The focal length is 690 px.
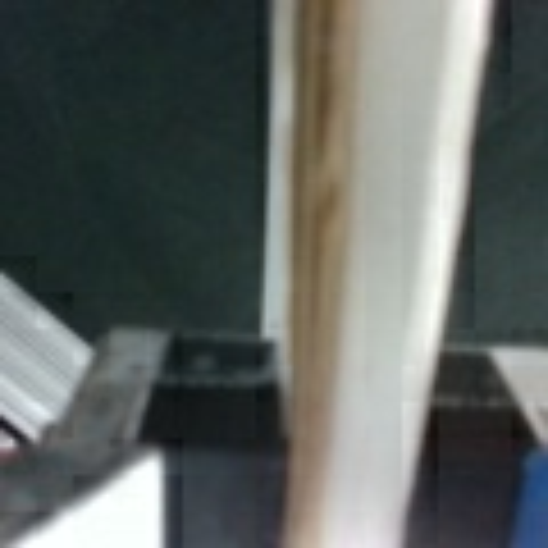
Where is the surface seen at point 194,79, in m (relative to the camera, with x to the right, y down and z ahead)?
(-0.069, -0.146, 0.471)

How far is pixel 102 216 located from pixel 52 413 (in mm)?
233

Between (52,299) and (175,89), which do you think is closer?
(175,89)

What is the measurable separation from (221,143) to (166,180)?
0.056 m

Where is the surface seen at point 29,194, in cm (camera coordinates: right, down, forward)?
(-21.5, -8.2, 56.3)

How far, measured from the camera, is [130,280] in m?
0.578

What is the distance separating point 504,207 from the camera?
1.487 ft

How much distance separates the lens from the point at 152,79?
0.481 meters

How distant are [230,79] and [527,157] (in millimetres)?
198

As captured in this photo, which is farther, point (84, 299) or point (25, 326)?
point (84, 299)

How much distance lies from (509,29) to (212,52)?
18.6 cm

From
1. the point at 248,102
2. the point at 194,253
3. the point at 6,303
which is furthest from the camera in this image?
the point at 194,253

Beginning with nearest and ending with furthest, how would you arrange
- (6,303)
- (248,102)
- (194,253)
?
(6,303)
(248,102)
(194,253)

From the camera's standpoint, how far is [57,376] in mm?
366

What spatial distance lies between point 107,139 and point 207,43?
4.43 inches

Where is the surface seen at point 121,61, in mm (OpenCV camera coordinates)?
(-121, -161, 481)

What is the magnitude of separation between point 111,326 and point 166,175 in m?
0.165

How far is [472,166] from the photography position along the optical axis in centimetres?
44.3

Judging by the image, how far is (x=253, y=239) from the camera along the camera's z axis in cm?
52.2

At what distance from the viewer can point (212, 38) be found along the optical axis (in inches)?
17.87

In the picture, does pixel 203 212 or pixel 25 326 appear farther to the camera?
pixel 203 212

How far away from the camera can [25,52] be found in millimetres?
500

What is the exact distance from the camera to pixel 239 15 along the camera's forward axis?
1.450ft
